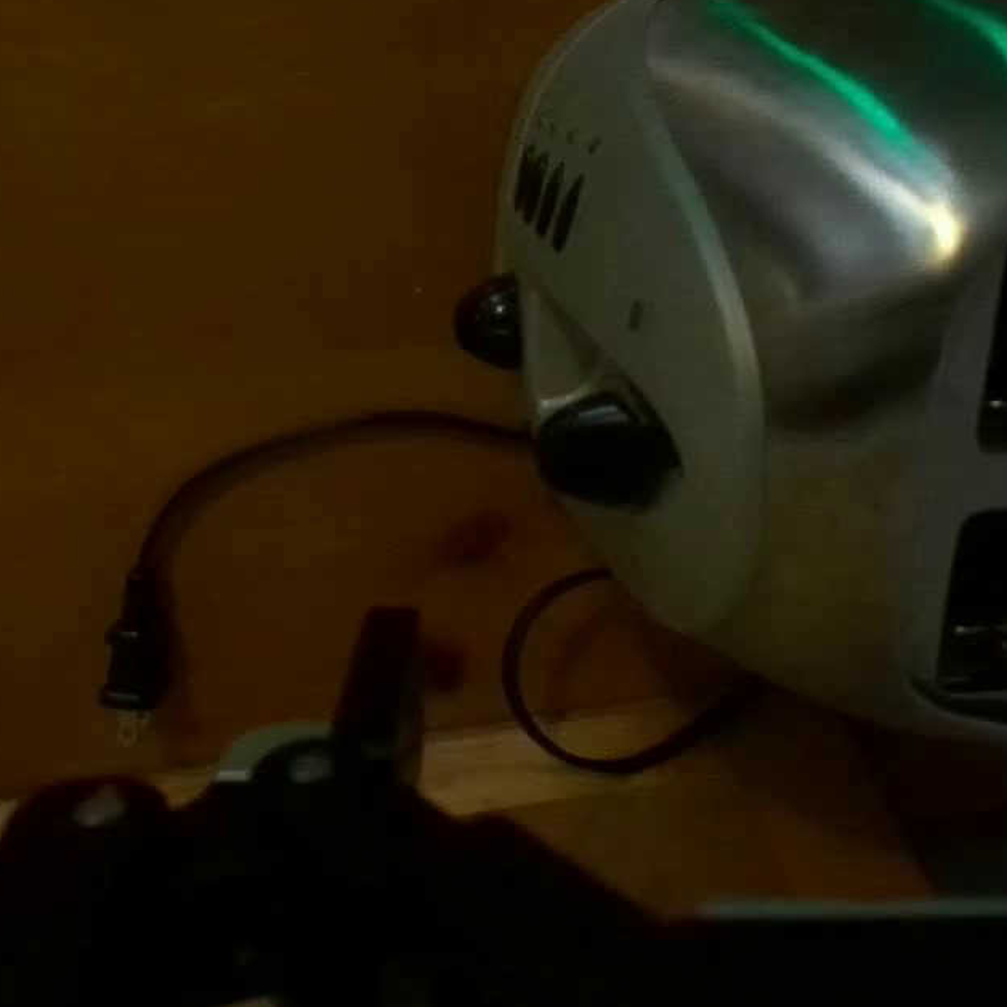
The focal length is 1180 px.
Q: Adding atmospheric haze in post, where far objects fade toward gray, which of the loose plug seen at (137, 663) or the lever seen at (608, 446) would fade more toward gray?
A: The loose plug
Q: If the loose plug seen at (137, 663) were nudged slightly leftward in the image, would it get farther sideways from the lever seen at (608, 446)?
A: Yes
Q: Is the lever seen at (608, 446)'s pixel column index in the image higher than the loose plug seen at (137, 663)'s?
A: Yes
